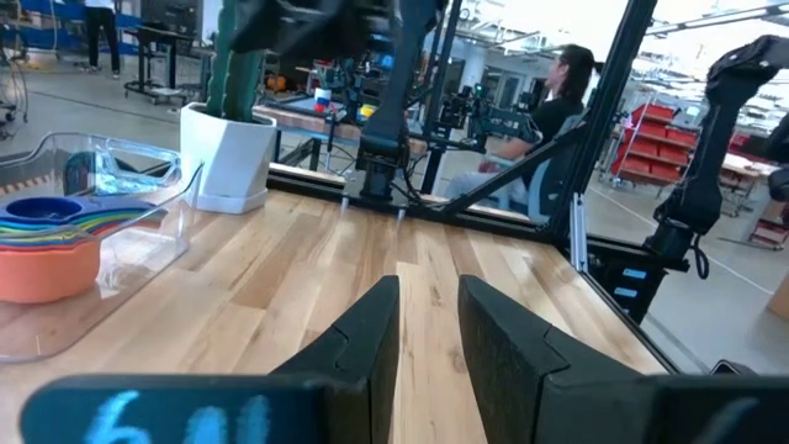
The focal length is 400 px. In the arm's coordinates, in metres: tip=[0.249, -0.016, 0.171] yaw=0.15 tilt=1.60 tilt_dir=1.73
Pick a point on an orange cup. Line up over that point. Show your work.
Orange cup: pixel (44, 276)
Going straight down, the gripper lands: below the picture
Gap right in the picture: about -0.281 m
Gap up in the picture: about 0.198 m
Picture right, in the arm's axes = (cos(yaw), sin(yaw)) = (cos(0.15), sin(0.15)) = (0.989, 0.149)
Picture up, in the arm's axes = (-sin(yaw), cos(yaw)) = (-0.149, 0.989)
Move = gap right * picture right + gap up * picture up = -0.281 * (0.989, 0.149) + 0.198 * (-0.149, 0.989) = (-0.307, 0.154) m
Goal = tip + move = (0.249, -0.016) + (-0.307, 0.154) = (-0.058, 0.138) m
Distance to move = sqrt((-0.307)^2 + 0.154^2) = 0.343 m
Lined up to begin with (within 0.02 m)? 0.343 >= 0.02, so no
